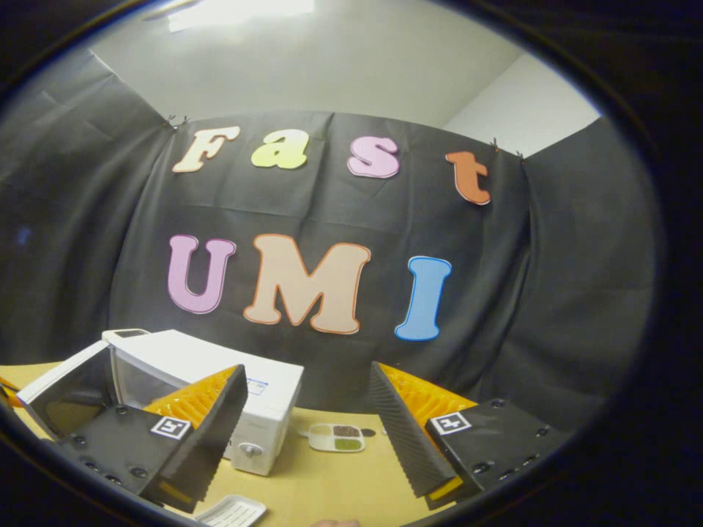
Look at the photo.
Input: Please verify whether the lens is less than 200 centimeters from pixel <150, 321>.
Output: yes
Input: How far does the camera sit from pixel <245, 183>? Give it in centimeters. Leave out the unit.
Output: 74.5
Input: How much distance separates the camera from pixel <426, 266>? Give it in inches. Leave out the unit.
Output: 29.5
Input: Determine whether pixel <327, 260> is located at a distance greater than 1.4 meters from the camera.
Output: no
